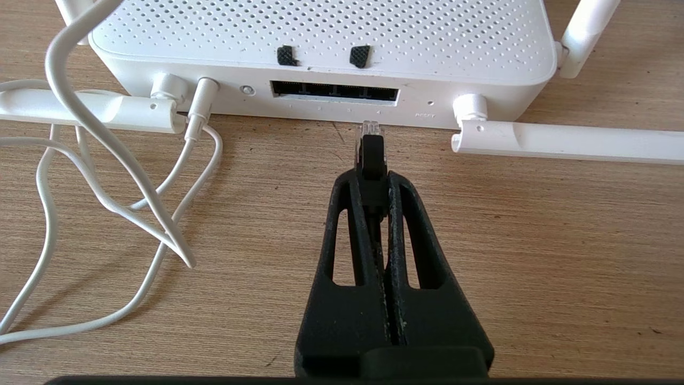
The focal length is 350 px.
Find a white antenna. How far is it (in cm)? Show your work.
Position in the image: (592, 15)
Opposite edges: (568, 25), (596, 41)
Apparent size = sqrt((596 - 568)^2 + (41 - 25)^2) = 32 px
Actual size: about 1.4 cm
Distance = focal length * actual size / apparent size = 350 * 1.4 / 32 = 15.3 cm
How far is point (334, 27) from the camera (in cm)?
14.3
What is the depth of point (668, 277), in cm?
14.1
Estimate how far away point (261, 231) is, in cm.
14.4
